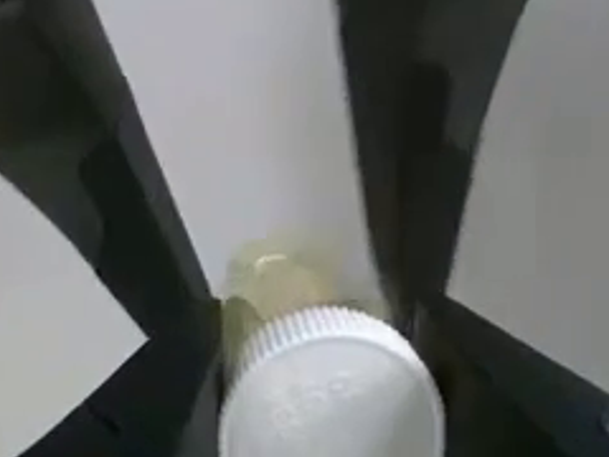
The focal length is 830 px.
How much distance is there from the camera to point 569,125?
14.03 inches

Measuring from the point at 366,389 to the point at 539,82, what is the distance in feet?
0.97

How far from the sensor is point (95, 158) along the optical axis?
104 millimetres

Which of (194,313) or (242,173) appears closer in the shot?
(194,313)

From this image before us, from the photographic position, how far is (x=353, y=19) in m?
0.13

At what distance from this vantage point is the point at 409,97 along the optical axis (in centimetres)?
10.9

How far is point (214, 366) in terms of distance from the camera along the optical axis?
0.283 feet

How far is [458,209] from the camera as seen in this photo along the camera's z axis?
0.12 meters

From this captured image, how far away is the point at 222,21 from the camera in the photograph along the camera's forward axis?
15.29 inches

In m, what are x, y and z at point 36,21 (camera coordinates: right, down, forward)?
(-0.029, -0.023, 0.089)

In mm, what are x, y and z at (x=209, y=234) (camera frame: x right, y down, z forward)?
(-44, 3, 381)

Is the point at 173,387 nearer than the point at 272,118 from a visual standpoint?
Yes

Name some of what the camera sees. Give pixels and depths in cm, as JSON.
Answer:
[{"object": "white cap", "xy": [331, 361], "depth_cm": 9.2}]

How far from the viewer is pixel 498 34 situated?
0.11 m

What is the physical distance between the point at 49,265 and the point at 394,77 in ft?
1.03

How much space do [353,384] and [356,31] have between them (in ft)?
0.19

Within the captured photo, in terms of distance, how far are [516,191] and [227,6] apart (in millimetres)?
158

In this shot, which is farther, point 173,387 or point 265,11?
point 265,11
